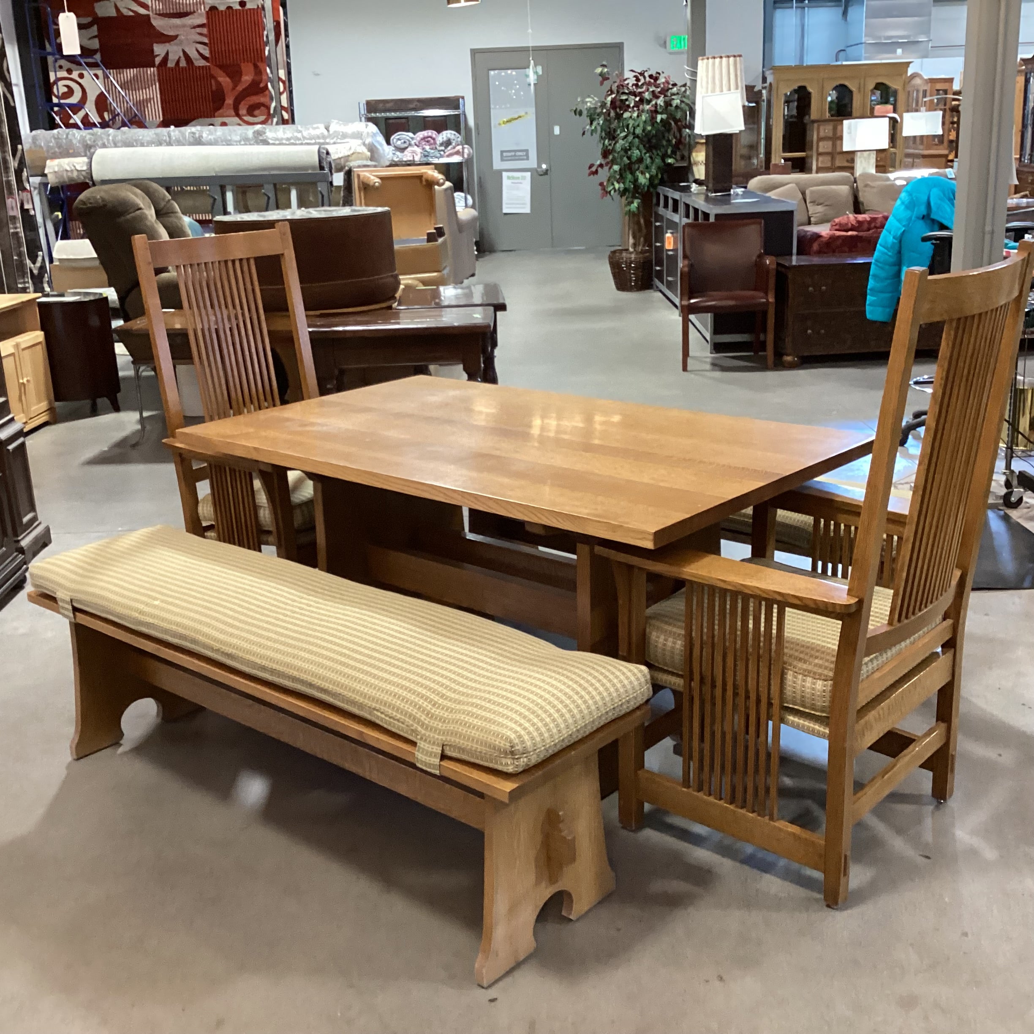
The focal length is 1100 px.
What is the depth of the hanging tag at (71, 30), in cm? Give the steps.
Opposite edges: (66, 4), (72, 54)
Actual size ≈ 39.9 cm
Size in the image = √((72 − 66)² + (54 − 4)²) = 50 px
Distance = focal length × actual size / size in the image = 1100 × 39.9 / 50 = 877.8 cm
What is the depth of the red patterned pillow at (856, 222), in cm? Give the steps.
Opposite edges: (829, 224), (886, 222)
Actual size ≈ 36.7 cm
Size in the image = √((886 − 829)² + (224 − 222)²) = 57 px
Distance = focal length × actual size / size in the image = 1100 × 36.7 / 57 = 708.2 cm
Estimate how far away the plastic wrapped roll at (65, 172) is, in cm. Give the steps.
Opposite edges: (45, 172), (90, 168)
Actual size ≈ 38.8 cm
Size in the image = √((90 − 45)² + (172 − 168)²) = 45 px
Distance = focal length × actual size / size in the image = 1100 × 38.8 / 45 = 948.4 cm
